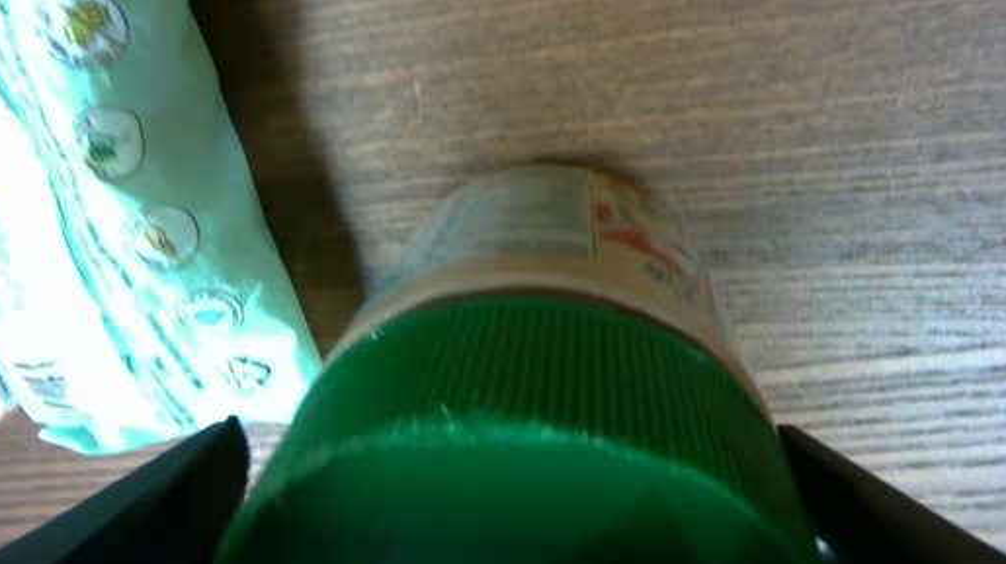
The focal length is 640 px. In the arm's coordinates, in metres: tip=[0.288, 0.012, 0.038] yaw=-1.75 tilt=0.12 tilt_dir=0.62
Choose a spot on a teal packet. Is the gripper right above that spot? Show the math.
Teal packet: pixel (69, 184)
Spot straight below the gripper: (524, 303)
Gap right in the image ≈ -0.076 m
Gap up in the image ≈ 0.034 m
Image right, in the arm's axes = (cos(yaw), sin(yaw)) = (cos(-1.75), sin(-1.75)) = (-0.178, -0.984)
Image up, in the arm's axes = (-sin(yaw), cos(yaw)) = (0.984, -0.178)
Move = gap right × image right + gap up × image up = -0.076 × (-0.178, -0.984) + 0.034 × (0.984, -0.178) = (0.047, 0.069) m
Goal = tip + move = (0.288, 0.012) + (0.047, 0.069) = (0.335, 0.081) m
Length of the move = √(0.047² + 0.069²) = 0.083 m
Lined up (within 0.02 m)? 0.083 ≥ 0.02, so no
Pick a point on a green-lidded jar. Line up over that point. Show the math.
Green-lidded jar: pixel (534, 430)
Spot straight below the gripper: (524, 303)
Gap right in the image ≈ 0.006 m
Gap up in the image ≈ 0.029 m, ignoring height (the point only appears below the landing spot because of the viewpoint)
Image right, in the arm's axes = (cos(yaw), sin(yaw)) = (cos(-1.75), sin(-1.75)) = (-0.178, -0.984)
Image up, in the arm's axes = (-sin(yaw), cos(yaw)) = (0.984, -0.178)
Move = gap right × image right + gap up × image up = 0.006 × (-0.178, -0.984) + 0.029 × (0.984, -0.178) = (0.027, -0.011) m
Goal = tip + move = (0.288, 0.012) + (0.027, -0.011) = (0.315, 0.001) m
Length of the move = √(0.027² + (-0.011)²) = 0.029 m
Lined up already (within 0.02 m)? 0.029 ≥ 0.02, so no
